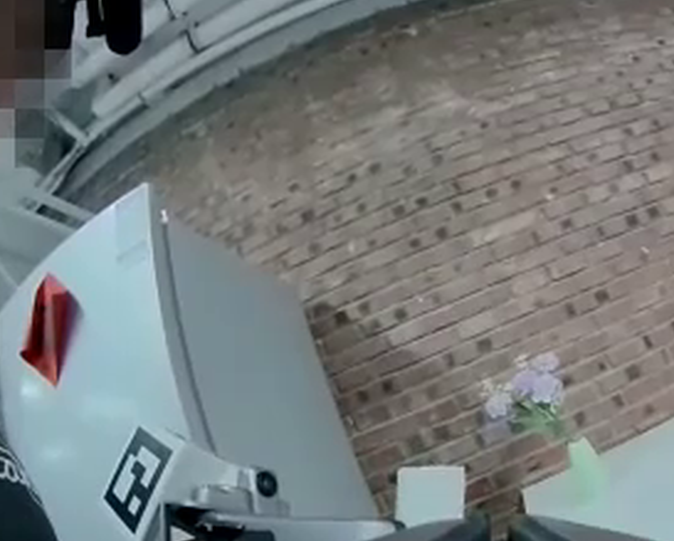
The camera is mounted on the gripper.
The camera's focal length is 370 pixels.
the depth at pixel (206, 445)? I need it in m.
0.537 m
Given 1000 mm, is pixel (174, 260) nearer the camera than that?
yes
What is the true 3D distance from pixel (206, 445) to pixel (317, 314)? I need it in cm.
73.0 cm
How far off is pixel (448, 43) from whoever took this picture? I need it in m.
1.355 m
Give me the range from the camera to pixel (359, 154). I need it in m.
1.348 m
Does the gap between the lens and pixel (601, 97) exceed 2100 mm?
no
